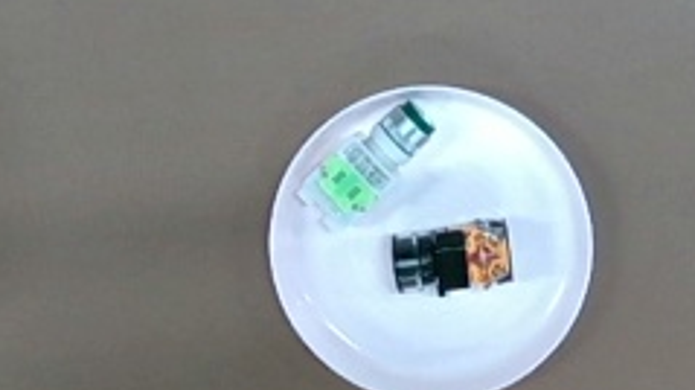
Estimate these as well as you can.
> The plate at [420, 347] — how wide is it in reality? Report lengths in inches. Return JSON.
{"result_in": 7.3}
> From this vantage point, how far off is the plate at [420, 347]? Report lengths in inches. Return JSON.
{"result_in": 26.2}
